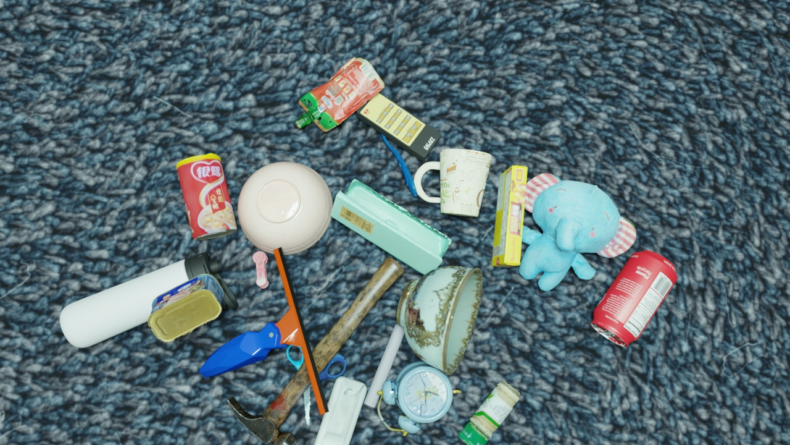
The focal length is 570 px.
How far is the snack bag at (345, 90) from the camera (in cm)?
91.1
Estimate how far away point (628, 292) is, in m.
0.841
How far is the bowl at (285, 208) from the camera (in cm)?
86.8
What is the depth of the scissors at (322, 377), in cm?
86.5
